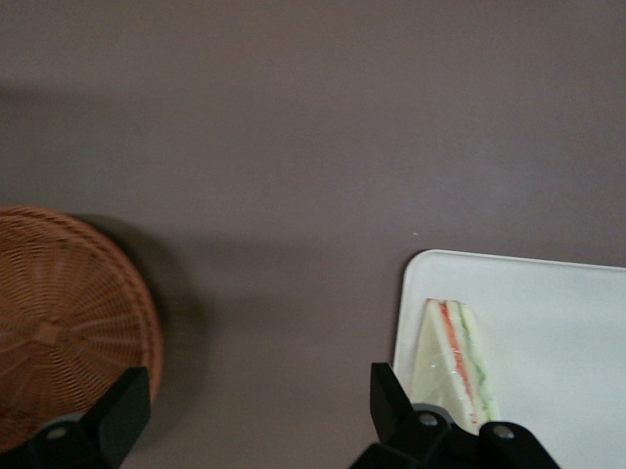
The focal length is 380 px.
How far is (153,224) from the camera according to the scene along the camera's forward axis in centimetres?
43.6

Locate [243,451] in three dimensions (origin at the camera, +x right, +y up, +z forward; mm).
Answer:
(-87, -255, 453)

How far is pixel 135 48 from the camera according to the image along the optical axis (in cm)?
42.3

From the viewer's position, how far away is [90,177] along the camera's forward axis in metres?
0.43

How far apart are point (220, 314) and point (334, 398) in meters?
0.17

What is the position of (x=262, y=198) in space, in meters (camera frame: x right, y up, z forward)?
(-0.060, 0.046, 0.430)

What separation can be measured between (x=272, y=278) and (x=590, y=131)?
38.6 centimetres

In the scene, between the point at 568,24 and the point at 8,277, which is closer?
the point at 568,24

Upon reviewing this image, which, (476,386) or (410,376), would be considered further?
(410,376)

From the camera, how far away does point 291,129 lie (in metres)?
0.42

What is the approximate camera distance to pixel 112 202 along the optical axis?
1.430 ft

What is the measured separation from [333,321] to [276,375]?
93 millimetres

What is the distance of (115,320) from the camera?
0.43 metres

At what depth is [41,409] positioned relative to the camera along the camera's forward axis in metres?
0.44

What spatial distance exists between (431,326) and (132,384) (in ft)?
1.19

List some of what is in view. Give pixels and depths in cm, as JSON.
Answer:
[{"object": "basket", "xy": [59, 323], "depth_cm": 43.5}]

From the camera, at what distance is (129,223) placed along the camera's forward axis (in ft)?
1.43
